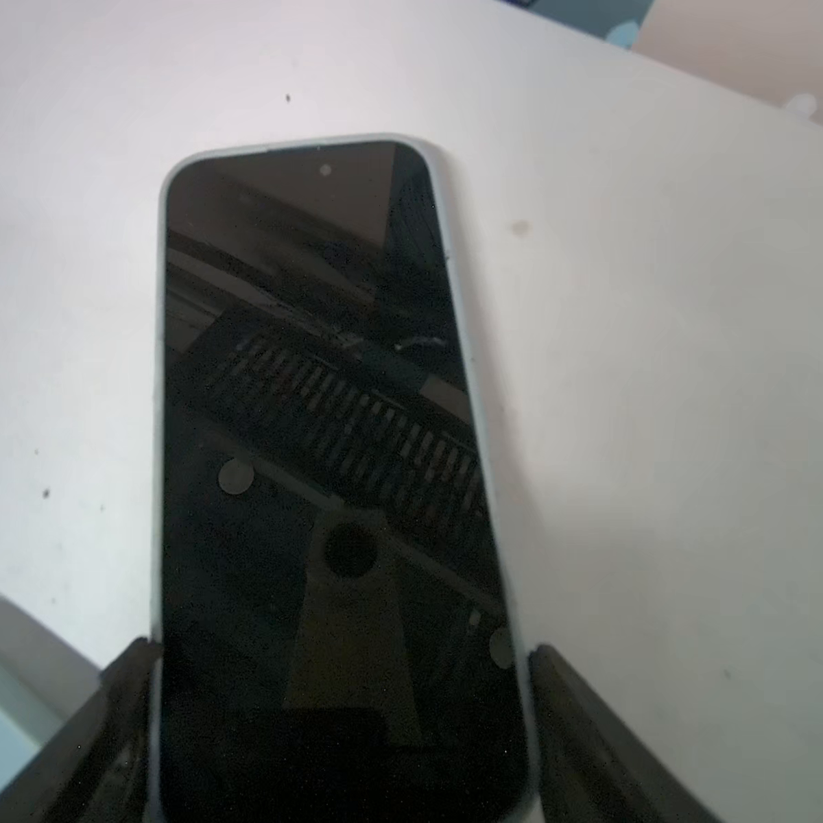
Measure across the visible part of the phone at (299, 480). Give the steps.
True span ≈ 7.2 cm
Opposite edges: (161, 481), (485, 479)
Span in the image = √((485 − 161)² + (481 − 479)²) = 324 px
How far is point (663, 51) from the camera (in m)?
0.154
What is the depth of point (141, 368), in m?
0.122
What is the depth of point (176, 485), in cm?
10.3
